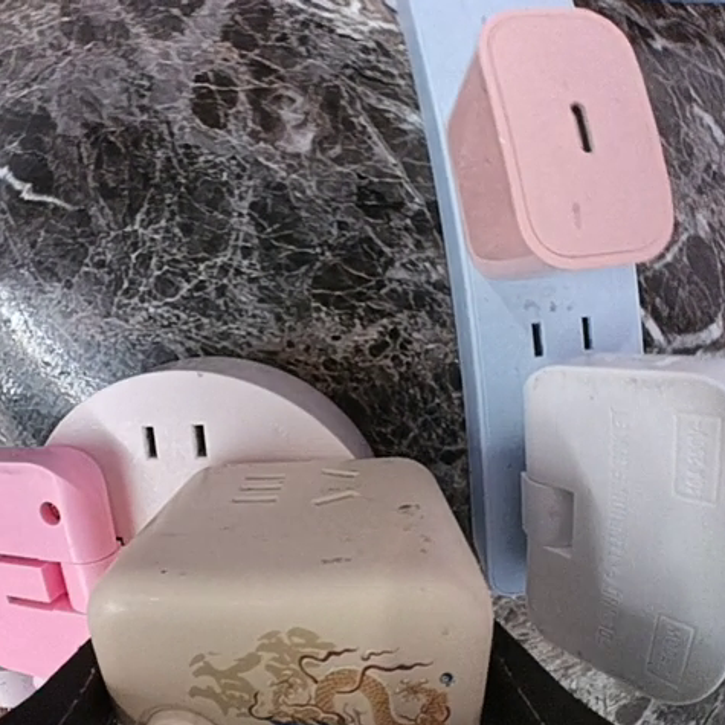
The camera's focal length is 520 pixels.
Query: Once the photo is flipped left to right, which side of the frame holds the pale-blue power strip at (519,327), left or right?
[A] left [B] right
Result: A
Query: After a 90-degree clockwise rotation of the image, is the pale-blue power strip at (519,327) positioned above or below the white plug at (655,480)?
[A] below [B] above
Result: B
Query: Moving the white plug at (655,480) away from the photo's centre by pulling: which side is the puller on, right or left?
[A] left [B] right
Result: B
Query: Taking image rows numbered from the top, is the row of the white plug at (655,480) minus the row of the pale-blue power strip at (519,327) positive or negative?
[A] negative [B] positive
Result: B
